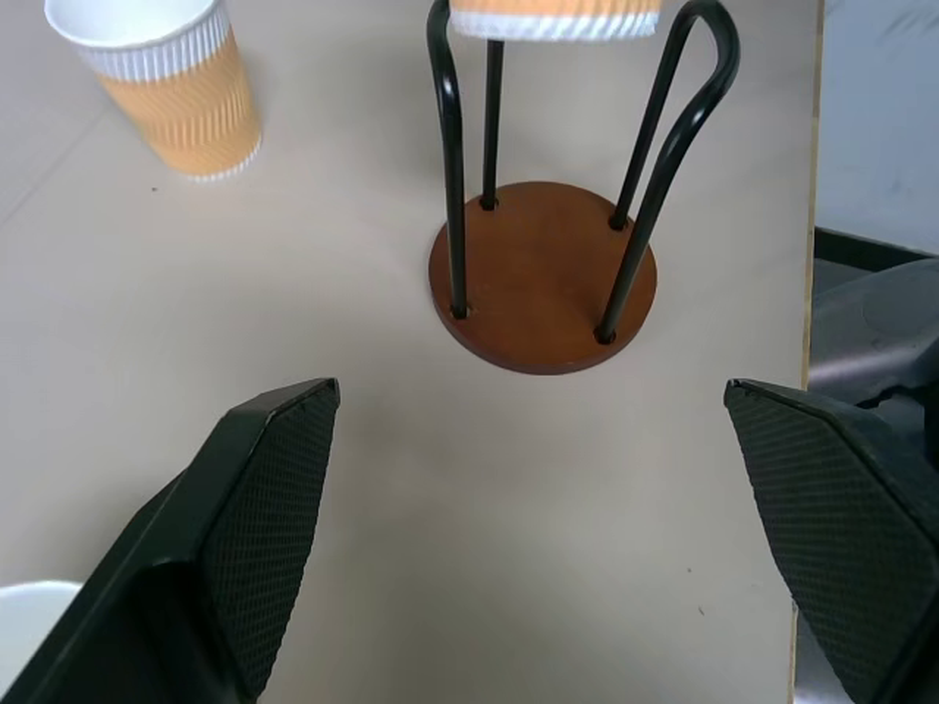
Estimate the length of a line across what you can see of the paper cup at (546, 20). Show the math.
True span: about 5.9 cm
Edge pixels: (451, 20), (656, 20)
Span in the image = 656 - 451 = 205 px
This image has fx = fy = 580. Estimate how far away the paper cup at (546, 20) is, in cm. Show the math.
Distance from the camera = focal length * true span / span in the image = 580 * 5.9 / 205 = 16.7 cm
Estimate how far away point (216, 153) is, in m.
0.30
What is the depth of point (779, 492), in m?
0.09
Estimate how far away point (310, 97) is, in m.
0.34
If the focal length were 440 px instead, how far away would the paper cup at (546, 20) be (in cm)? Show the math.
Distance from the camera = focal length * true span / span in the image = 440 * 5.9 / 205 = 12.7 cm
